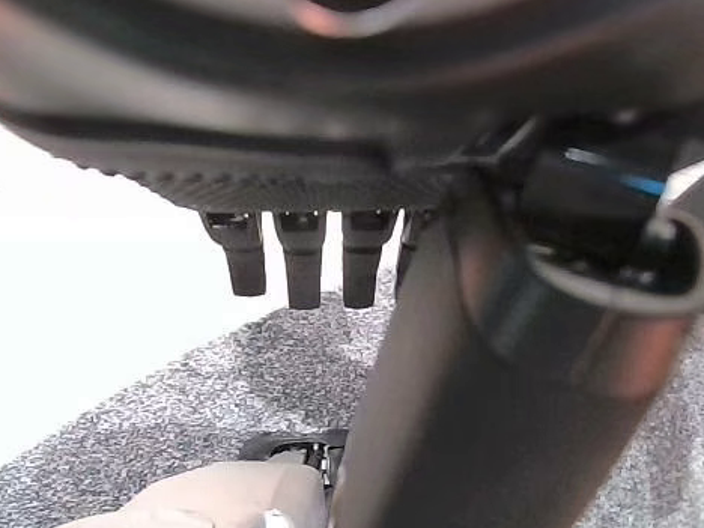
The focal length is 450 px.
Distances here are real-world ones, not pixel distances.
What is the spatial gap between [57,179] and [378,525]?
55.3 centimetres

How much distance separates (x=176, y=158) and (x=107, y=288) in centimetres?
46.3

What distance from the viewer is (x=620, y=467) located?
1.580 ft

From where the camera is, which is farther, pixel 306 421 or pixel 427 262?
pixel 306 421

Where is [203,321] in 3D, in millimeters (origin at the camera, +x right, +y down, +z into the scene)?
(-154, 60, 463)

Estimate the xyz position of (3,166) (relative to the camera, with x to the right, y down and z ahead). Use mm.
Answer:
(-372, -103, 492)

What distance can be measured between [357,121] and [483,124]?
1.5 cm

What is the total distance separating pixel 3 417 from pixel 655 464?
67.6 centimetres

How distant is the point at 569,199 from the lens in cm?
5.1

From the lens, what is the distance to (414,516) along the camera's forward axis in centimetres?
5.5

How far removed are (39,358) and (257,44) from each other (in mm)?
501

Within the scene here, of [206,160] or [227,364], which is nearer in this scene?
[206,160]

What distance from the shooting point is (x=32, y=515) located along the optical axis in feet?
1.284

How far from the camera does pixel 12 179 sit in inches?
19.23

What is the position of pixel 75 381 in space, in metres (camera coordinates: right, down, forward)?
(-0.273, 0.116, 0.432)

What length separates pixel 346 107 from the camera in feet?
0.177

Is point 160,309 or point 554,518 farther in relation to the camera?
point 160,309

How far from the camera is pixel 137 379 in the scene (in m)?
0.439

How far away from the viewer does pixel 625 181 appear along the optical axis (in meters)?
0.049

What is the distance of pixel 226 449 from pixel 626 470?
42.9cm

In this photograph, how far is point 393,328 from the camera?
63 millimetres
